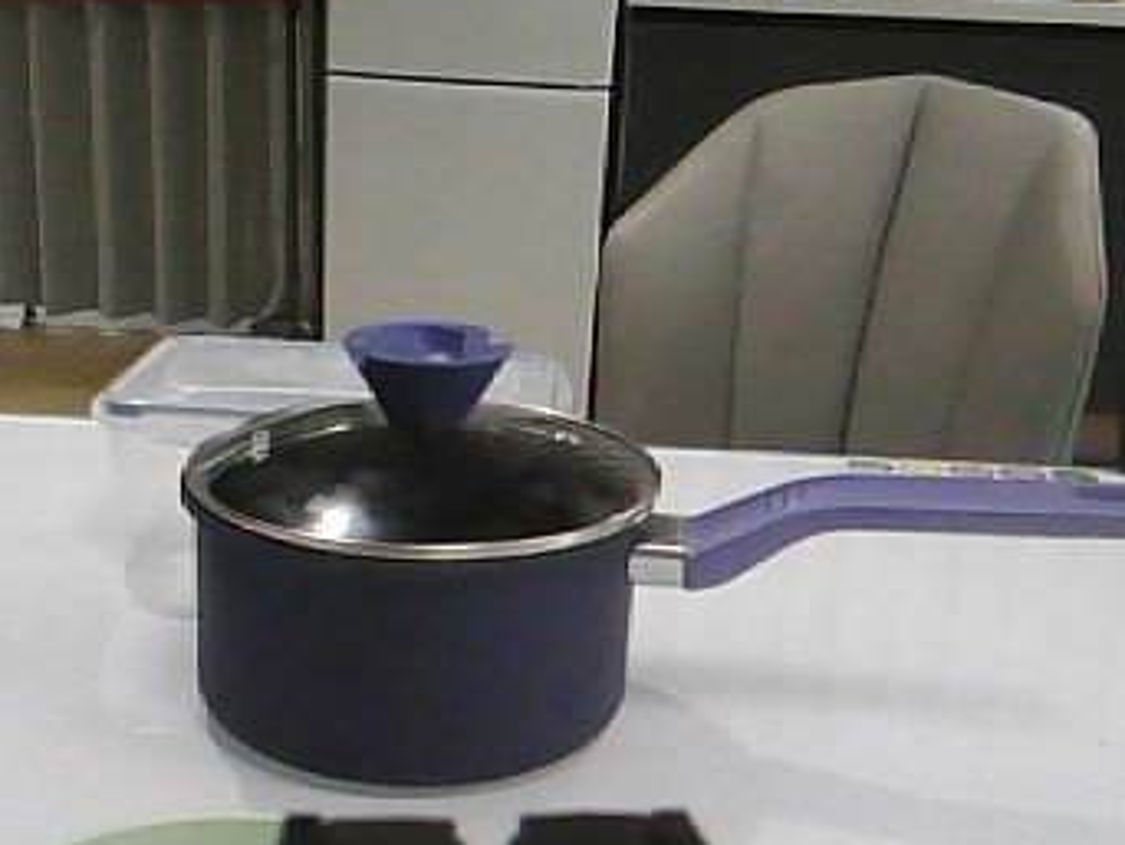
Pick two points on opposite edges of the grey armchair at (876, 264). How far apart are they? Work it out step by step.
True span: about 46.0 cm
Edge pixels: (604, 251), (1103, 275)
Apparent span = sqrt((1103 - 604)^2 + (275 - 251)^2) = 500 px
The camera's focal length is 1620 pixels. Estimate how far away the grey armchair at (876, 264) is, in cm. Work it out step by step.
Distance from the camera = focal length * true span / apparent span = 1620 * 46.0 / 500 = 149.0 cm
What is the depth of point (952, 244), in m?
1.529
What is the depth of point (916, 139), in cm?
158.0
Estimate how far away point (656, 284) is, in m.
1.603
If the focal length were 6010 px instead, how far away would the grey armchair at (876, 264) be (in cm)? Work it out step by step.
Distance from the camera = focal length * true span / apparent span = 6010 * 46.0 / 500 = 552.9 cm
